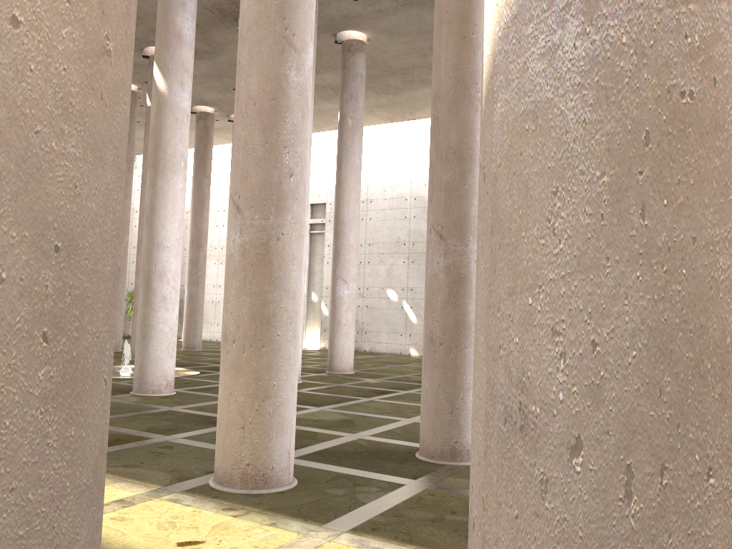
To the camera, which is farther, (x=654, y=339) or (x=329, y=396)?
(x=329, y=396)

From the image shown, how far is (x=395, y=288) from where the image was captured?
2965 cm

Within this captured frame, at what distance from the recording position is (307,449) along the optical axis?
26.7ft

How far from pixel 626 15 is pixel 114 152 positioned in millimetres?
1570

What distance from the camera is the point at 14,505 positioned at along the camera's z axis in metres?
1.76

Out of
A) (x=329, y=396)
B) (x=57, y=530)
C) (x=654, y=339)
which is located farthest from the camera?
(x=329, y=396)

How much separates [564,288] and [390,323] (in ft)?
92.3

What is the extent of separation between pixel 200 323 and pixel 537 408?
2658 cm

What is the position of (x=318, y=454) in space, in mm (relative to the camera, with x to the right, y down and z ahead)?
(-588, 2232, 7839)

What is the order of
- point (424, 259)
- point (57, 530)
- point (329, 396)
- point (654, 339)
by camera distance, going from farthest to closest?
point (424, 259)
point (329, 396)
point (57, 530)
point (654, 339)

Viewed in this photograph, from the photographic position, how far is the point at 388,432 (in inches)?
378

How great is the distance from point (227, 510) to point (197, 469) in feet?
5.01

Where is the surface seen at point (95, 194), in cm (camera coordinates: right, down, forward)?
(-84, -25, 198)

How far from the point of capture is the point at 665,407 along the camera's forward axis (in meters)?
1.49

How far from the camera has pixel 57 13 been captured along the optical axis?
186 centimetres

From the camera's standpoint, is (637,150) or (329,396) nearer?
(637,150)

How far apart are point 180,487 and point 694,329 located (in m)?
5.66

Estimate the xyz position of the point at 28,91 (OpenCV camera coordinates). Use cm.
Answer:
(-96, -52, 180)

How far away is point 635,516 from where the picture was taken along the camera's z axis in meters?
1.48

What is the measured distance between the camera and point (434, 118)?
8.15 metres

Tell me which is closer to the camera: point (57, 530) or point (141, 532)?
point (57, 530)

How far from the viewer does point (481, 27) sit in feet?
26.3

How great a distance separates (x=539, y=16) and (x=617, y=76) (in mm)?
287
